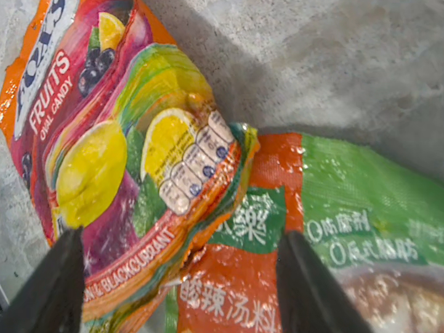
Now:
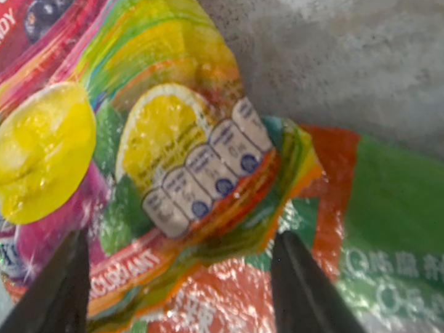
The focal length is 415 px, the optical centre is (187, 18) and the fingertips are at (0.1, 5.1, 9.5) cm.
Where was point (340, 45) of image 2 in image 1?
[283, 76]
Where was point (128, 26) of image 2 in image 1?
[143, 76]
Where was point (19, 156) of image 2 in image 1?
[77, 178]
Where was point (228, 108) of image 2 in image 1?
[206, 118]
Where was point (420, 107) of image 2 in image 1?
[336, 110]
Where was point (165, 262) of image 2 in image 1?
[178, 237]
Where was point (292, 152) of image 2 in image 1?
[248, 143]
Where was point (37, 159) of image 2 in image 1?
[89, 178]
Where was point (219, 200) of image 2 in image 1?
[206, 181]
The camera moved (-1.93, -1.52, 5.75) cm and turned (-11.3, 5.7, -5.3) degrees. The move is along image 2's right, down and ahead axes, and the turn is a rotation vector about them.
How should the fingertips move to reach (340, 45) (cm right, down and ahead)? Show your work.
Same point in image 1: (283, 76)
Lens distortion: small
With the camera's turn undone = (283, 76) rotated by (11.3, -5.7, 5.3) degrees = (238, 0)
Shift in x = 238 − 340 = -102 px
Pixels from centre = 238 − 187 = 51 px
Depth = (focal length × move right − pixels from centre × move ahead) ÷ shift = (415 × (-1.93) − 51 × 5.75) ÷ (-102) = (-800.95 − 293.25) ÷ (-102) = -1094.2 ÷ (-102) = 10.7 cm
Right of the camera = (x − centre x) × depth ÷ focal length = (340 − 187) × 10.7 ÷ 415 = 3.9 cm
Down from the camera = (y − centre y) × depth ÷ focal length = (45 − 18) × 10.7 ÷ 415 = 0.7 cm
Offset = (right, down, depth) − fingertips = (3.9, 0.7, 10.7) − (0.1, 5.1, 9.5) = (3.8, -4.4, 1.2) cm
Between the fingers? no
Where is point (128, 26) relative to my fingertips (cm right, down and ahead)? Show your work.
Same point in image 1: (143, 76)
Lens distortion: small, but non-square pixels can throw off triangulation
Depth ≈ 10.7 cm
Right of the camera = (x − centre x) × depth ÷ focal length = (128 − 187) × 10.7 ÷ 415 = -1.5 cm
Down from the camera = (y − centre y) × depth ÷ focal length = (26 − 18) × 10.7 ÷ 415 = 0.2 cm
Offset = (right, down, depth) − fingertips = (-1.5, 0.2, 10.7) − (0.1, 5.1, 9.5) = (-1.6, -4.9, 1.2) cm
Between the fingers? no
